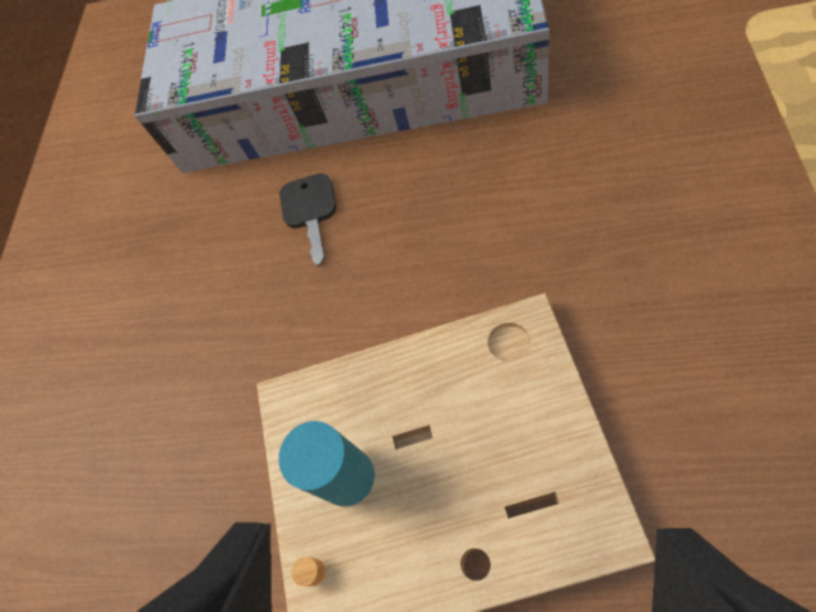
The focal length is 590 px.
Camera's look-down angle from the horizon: 62°
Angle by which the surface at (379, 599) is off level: 0°
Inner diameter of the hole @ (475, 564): 1.0 centimeters
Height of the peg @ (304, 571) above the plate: 0.9 centimeters
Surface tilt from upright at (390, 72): 0°
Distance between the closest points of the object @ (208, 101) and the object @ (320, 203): 2.0 centimeters
